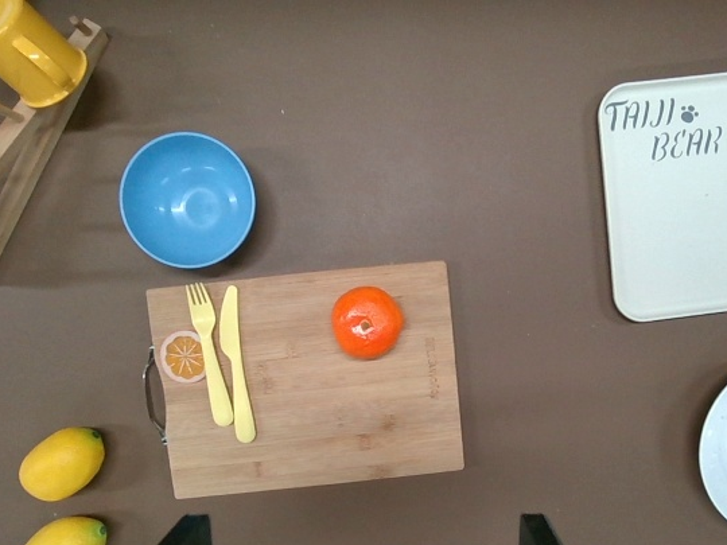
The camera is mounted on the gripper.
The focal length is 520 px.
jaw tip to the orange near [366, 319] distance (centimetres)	35.9
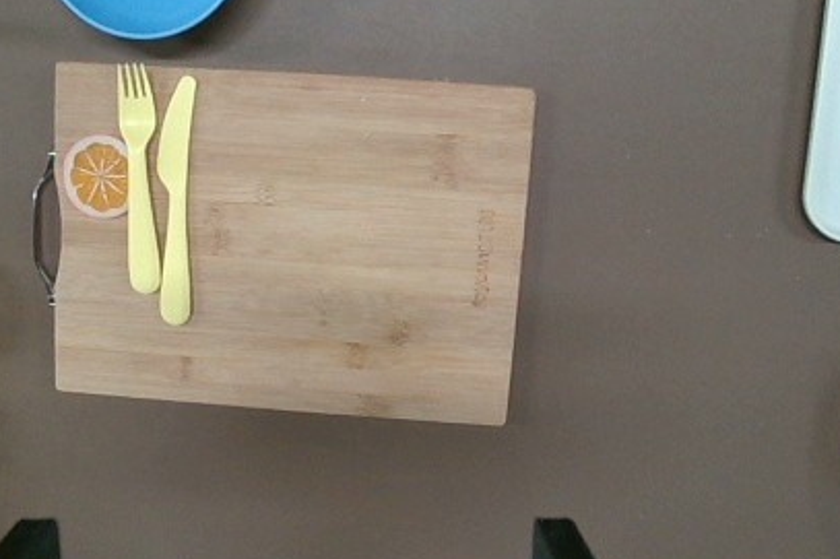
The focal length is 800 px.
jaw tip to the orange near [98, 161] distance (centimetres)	43.6
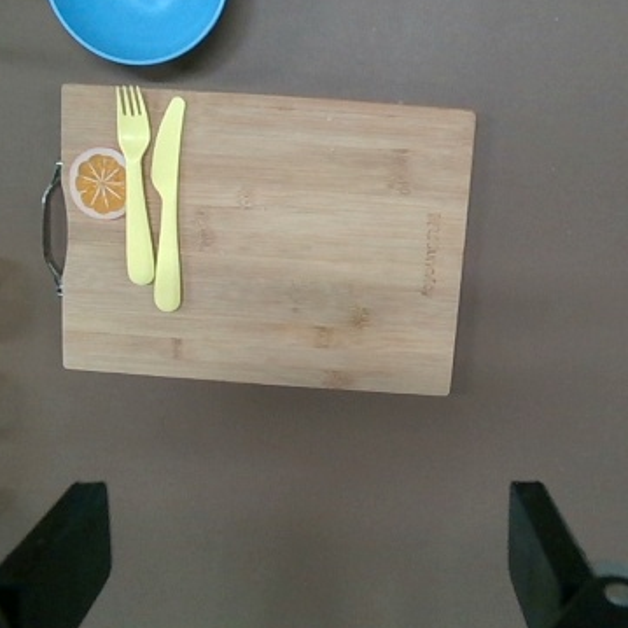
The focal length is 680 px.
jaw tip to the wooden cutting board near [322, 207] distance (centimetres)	39.0
